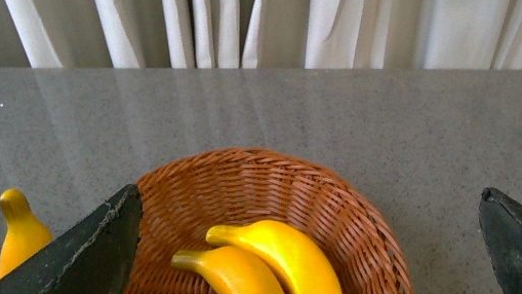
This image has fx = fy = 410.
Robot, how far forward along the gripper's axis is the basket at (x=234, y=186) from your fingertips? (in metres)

~0.213 m.

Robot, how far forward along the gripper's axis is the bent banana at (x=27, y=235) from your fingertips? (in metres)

~0.134 m.

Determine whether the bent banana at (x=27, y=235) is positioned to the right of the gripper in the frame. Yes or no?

No.

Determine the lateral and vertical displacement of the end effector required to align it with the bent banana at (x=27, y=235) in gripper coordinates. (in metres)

Left 0.193 m, then down 0.162 m.

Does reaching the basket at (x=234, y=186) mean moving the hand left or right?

Left.

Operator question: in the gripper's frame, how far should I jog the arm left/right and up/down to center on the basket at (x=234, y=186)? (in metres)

Left 0.048 m, then down 0.182 m.

